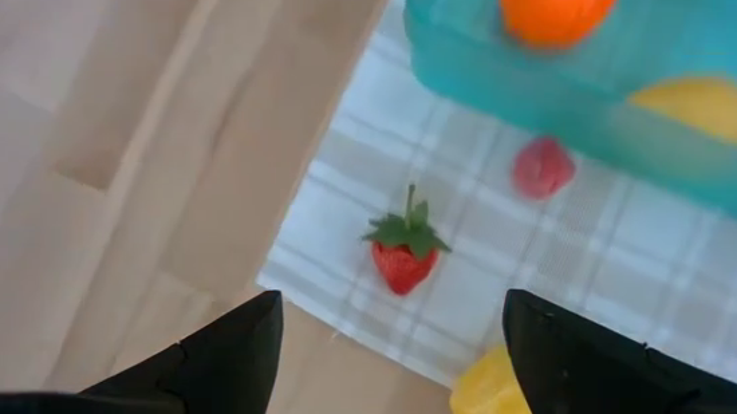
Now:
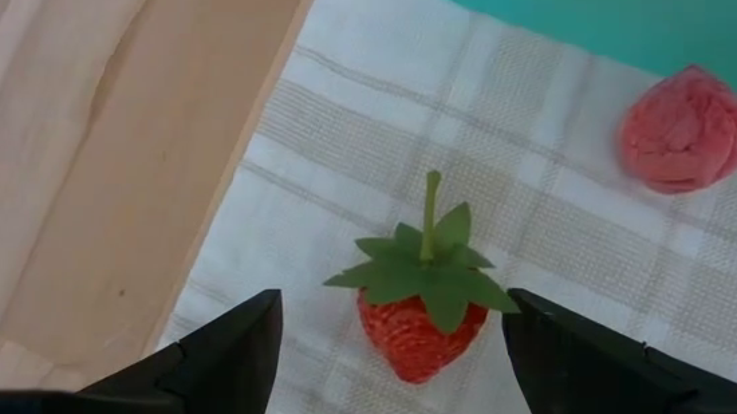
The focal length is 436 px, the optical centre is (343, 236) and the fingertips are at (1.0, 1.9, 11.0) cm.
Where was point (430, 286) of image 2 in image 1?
[411, 240]
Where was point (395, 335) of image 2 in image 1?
[392, 267]
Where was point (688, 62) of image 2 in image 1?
[545, 133]
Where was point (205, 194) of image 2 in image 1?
[285, 190]
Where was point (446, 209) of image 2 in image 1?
[417, 203]
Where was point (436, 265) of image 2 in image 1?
[413, 232]
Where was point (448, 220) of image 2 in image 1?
[418, 209]
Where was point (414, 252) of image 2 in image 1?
[400, 225]
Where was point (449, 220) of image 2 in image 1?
[418, 209]
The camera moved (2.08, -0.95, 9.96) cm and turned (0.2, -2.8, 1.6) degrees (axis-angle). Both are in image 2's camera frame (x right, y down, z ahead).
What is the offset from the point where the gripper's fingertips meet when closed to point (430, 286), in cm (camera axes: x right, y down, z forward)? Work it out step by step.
In image 1: (411, 240)
Lens distortion: small
Without the rotation = (411, 240) rotated by (-0.2, 2.8, -1.6) degrees = (433, 239)
Shift in y = 239 - 286 = -47 px
Pixels from centre = 239 - 236 = 3 px
Depth = (focal length * move down - pixels from centre * move ahead) / shift = (436 * (-0.95) - 3 * 9.96) / (-47) = (-414.2 - 29.88) / (-47) = -444.08 / (-47) = 9.4 cm
Right of the camera = (x - centre x) * depth / focal length = (430 - 343) * 9.4 / 436 = 1.9 cm
Down from the camera = (y - centre y) * depth / focal length = (286 - 236) * 9.4 / 436 = 1.1 cm
Offset = (right, down, depth) - fingertips = (1.9, 1.1, 9.4) - (1.0, 1.9, 11.0) = (0.9, -0.8, -1.6) cm
Between the fingers? maybe
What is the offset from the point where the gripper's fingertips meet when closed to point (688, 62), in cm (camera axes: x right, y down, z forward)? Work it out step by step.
In image 1: (545, 133)
Lens distortion: small
Without the rotation = (545, 133) rotated by (-0.2, 2.8, -1.6) degrees = (568, 126)
Shift in x = 568 - 688 = -120 px
Pixels from centre = 568 - 343 = 225 px
Depth = (focal length * move right - pixels from centre * move ahead) / shift = (436 * 2.08 - 225 * 9.96) / (-120) = (906.88 - 2241) / (-120) = -1334.12 / (-120) = 11.1 cm
Right of the camera = (x - centre x) * depth / focal length = (688 - 343) * 11.1 / 436 = 8.8 cm
Down from the camera = (y - centre y) * depth / focal length = (62 - 236) * 11.1 / 436 = -4.4 cm
Offset = (right, down, depth) - fingertips = (8.8, -4.4, 11.1) - (1.0, 1.9, 11.0) = (7.8, -6.3, 0.1) cm
Between the fingers? no
